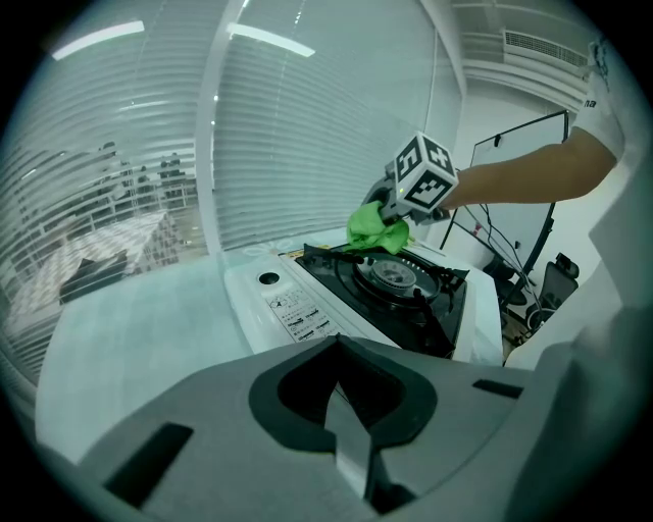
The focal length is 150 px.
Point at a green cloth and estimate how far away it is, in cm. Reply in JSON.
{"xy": [365, 228], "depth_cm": 27.9}
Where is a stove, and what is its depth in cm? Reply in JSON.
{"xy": [404, 302], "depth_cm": 16.0}
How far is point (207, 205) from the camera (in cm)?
27.8
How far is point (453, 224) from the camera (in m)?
1.495
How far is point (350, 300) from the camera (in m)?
0.158
